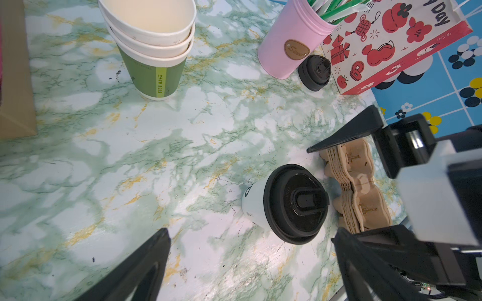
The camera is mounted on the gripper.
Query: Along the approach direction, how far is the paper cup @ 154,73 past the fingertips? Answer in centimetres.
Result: 16.3 centimeters or so.
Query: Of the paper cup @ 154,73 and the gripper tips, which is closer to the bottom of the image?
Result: The gripper tips are closer to the bottom edge than the paper cup @ 154,73.
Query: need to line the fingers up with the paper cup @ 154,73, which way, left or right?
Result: Easy: left.
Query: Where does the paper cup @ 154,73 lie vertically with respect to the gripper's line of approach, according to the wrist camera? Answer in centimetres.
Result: That's 6.4 centimeters up, gripper frame.
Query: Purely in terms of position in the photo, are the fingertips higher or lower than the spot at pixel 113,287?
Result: In the photo, the fingertips appear higher than the spot at pixel 113,287.
